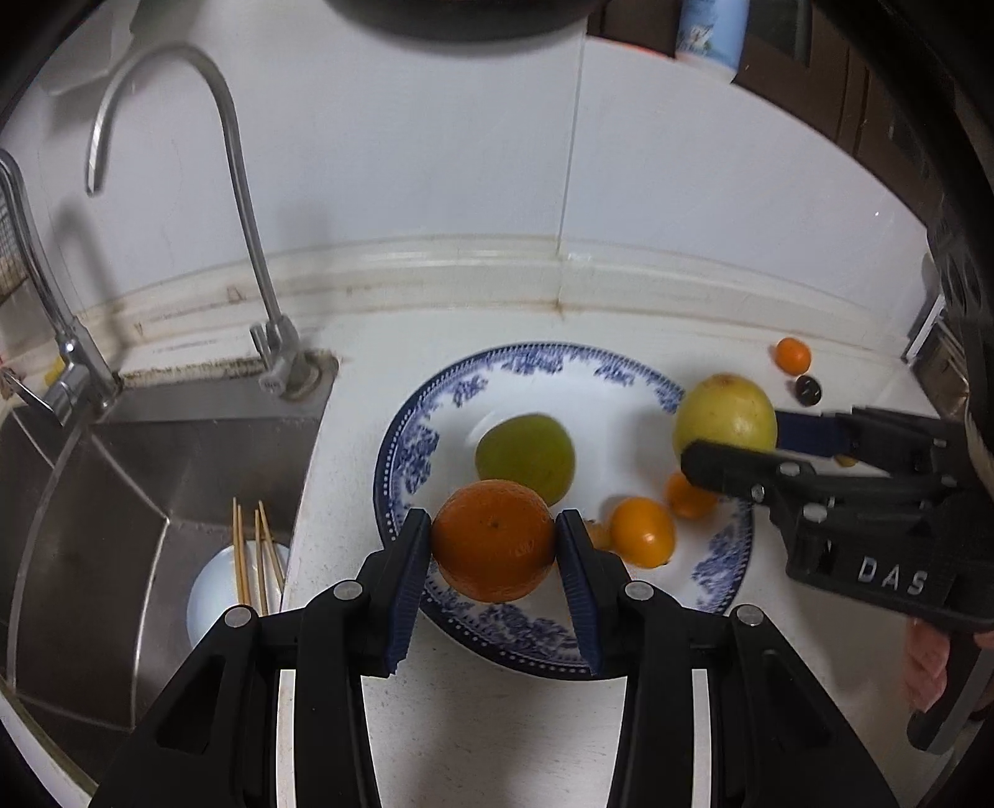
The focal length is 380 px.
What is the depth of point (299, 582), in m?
0.16
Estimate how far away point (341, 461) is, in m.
0.22
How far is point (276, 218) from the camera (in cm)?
25.7
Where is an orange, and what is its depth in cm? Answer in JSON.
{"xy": [494, 547], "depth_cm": 10.8}
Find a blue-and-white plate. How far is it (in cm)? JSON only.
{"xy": [535, 364], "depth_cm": 26.4}
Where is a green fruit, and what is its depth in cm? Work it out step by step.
Location: (525, 457)
Endpoints: (484, 435), (575, 471)
Span in pixels = √((575 - 484)² + (471 - 435)²) = 98 px
Physical span ≈ 4.7 cm
Depth = focal length · physical span / span in pixels = 380 · 4.7 / 98 = 18.2 cm
